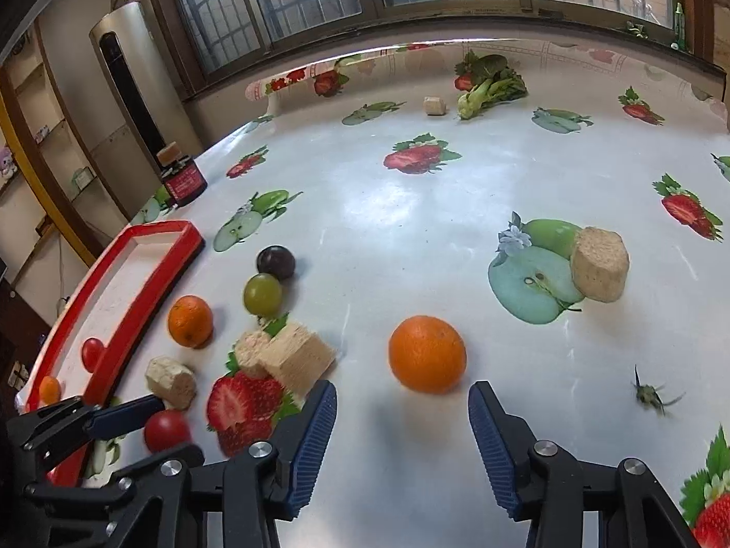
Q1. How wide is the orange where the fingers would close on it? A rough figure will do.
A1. 3 cm

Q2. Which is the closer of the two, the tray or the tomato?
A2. the tomato

